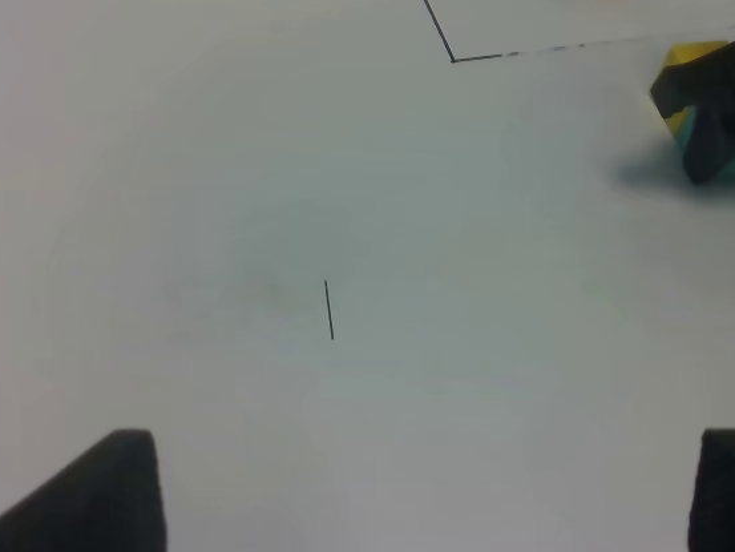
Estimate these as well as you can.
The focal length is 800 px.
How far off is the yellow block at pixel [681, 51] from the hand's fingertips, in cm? around 43.8 cm
